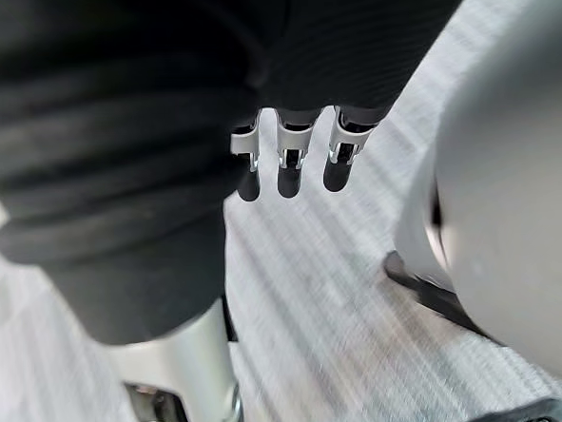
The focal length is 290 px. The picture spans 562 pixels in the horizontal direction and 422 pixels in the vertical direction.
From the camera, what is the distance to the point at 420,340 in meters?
0.499

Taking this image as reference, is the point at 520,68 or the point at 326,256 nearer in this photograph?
the point at 520,68

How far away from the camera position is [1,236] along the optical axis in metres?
0.048

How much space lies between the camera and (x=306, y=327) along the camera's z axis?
554 mm

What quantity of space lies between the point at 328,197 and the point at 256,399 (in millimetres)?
427

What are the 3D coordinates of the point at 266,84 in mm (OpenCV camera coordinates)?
(-3, -28, 64)

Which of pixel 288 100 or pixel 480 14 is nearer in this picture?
pixel 288 100

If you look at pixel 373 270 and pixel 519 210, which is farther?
pixel 373 270

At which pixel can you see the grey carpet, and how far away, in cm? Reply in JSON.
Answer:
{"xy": [325, 318], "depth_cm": 54.7}

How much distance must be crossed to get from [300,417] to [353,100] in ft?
1.975

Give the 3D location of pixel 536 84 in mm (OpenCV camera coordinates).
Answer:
(95, -47, 110)

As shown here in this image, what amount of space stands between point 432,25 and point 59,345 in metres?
0.978

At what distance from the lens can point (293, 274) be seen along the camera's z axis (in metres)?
0.587

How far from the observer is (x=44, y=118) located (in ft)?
0.138

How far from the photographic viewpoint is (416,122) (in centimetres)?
57.2

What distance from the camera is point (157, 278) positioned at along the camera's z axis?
58 millimetres

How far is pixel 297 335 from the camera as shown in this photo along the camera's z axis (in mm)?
556

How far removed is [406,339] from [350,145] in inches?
18.91
